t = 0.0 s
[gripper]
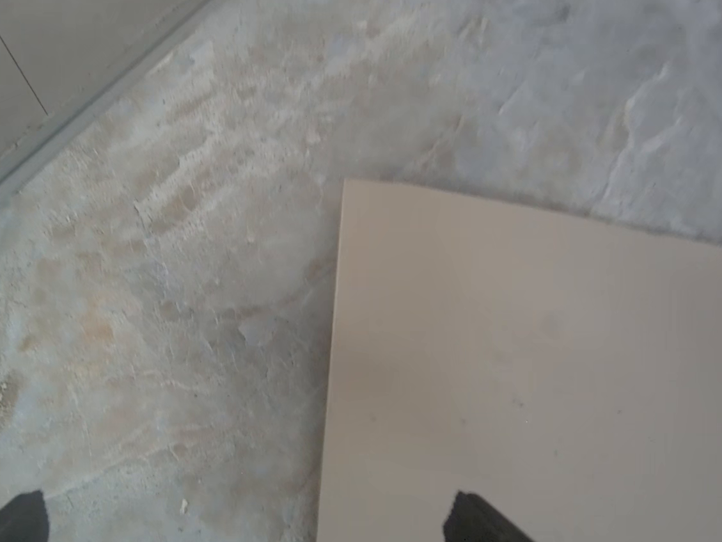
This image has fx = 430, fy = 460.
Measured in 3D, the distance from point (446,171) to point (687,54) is 17.9 centimetres.
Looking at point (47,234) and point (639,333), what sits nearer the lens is point (47,234).
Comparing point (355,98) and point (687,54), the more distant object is point (687,54).
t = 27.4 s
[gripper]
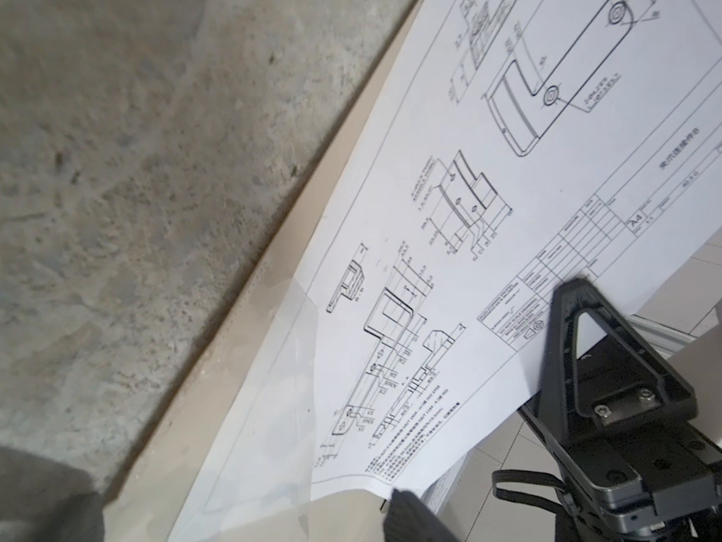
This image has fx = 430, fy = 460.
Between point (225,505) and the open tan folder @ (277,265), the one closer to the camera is the open tan folder @ (277,265).
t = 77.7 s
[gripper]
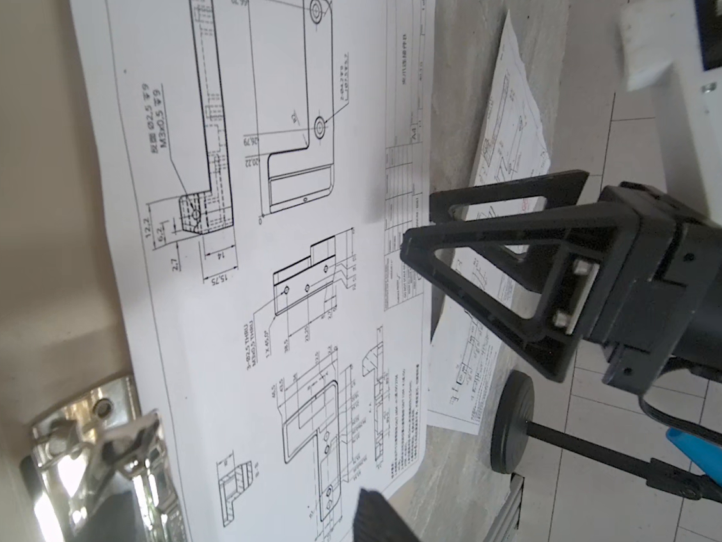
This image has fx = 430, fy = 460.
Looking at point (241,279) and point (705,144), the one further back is point (705,144).
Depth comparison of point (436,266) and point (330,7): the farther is point (436,266).
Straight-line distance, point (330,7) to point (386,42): 4.8 centimetres.
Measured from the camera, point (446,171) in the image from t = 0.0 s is 25.4 centimetres away.
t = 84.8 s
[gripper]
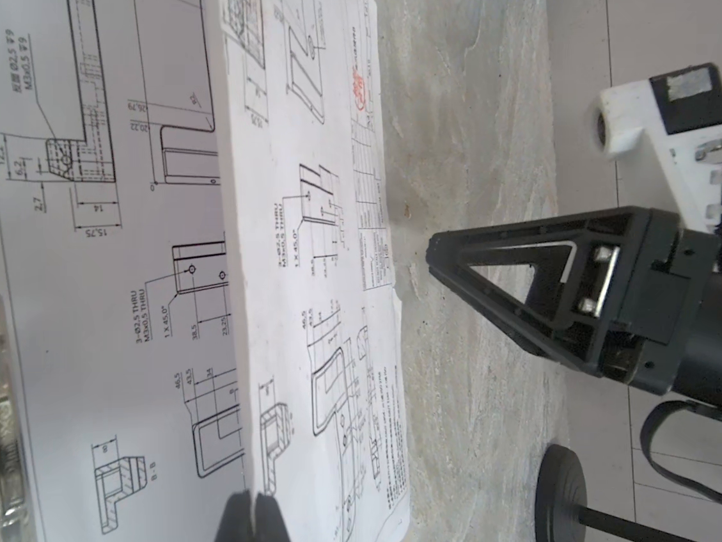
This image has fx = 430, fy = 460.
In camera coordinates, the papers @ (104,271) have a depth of 12.4 centimetres.
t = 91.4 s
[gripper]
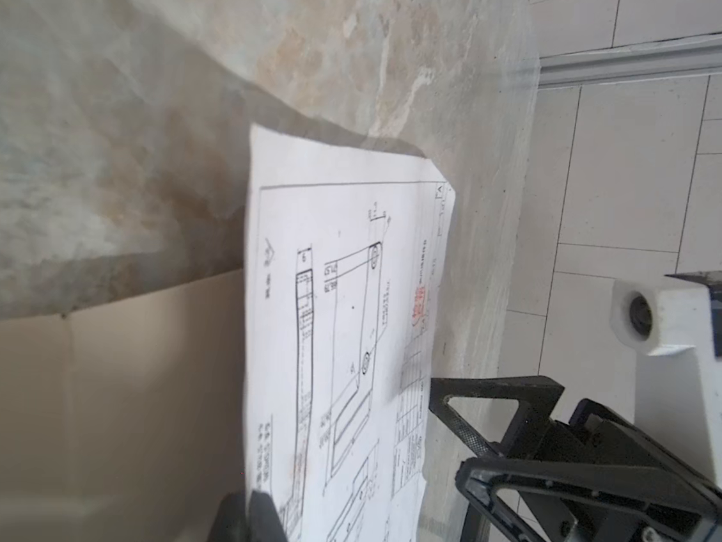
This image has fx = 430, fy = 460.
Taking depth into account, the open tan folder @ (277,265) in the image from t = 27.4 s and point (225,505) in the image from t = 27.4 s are 7.8 centimetres apart.
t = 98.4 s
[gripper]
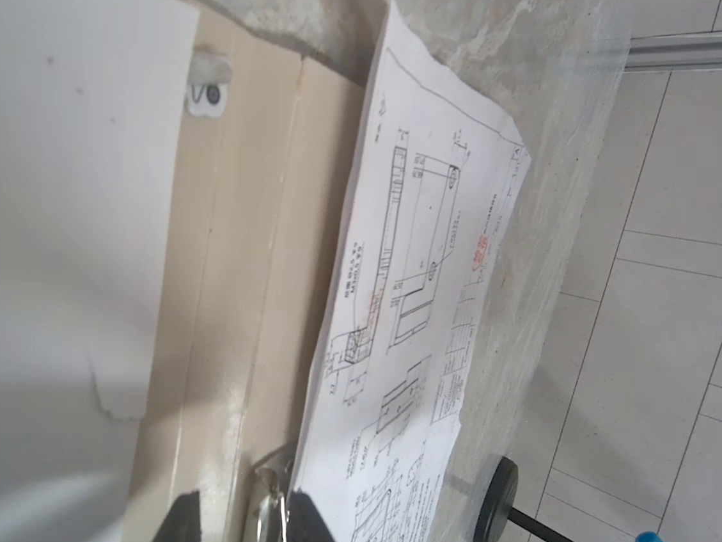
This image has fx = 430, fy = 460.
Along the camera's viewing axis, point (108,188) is 6.7 centimetres out.
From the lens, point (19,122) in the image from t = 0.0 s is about 22.5 centimetres away.
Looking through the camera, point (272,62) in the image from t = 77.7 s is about 14.7 centimetres away.
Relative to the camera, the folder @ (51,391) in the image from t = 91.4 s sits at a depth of 6.0 centimetres.
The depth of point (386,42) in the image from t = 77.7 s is 21.4 centimetres.
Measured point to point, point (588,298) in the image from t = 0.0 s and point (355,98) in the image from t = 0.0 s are 15.5 centimetres apart.
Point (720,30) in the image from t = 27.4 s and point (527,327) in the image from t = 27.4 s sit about 13.7 centimetres from each other.
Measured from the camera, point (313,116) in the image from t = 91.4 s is 12.6 centimetres away.
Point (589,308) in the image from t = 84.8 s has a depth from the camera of 21.0 centimetres.
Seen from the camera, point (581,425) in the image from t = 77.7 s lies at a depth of 68.8 centimetres.
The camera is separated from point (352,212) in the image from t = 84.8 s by 21.7 centimetres.
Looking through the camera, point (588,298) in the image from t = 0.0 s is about 24.9 centimetres away.
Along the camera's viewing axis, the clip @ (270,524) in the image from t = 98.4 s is 13.1 centimetres out.
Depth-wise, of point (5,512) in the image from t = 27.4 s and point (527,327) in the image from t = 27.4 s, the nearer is point (5,512) in the image from t = 27.4 s.
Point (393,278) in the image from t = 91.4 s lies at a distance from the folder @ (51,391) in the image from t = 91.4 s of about 16.7 centimetres.
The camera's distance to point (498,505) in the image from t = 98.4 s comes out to 57.8 centimetres.
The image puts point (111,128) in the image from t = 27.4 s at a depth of 5.8 centimetres.
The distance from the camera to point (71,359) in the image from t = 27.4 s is 6.5 centimetres.
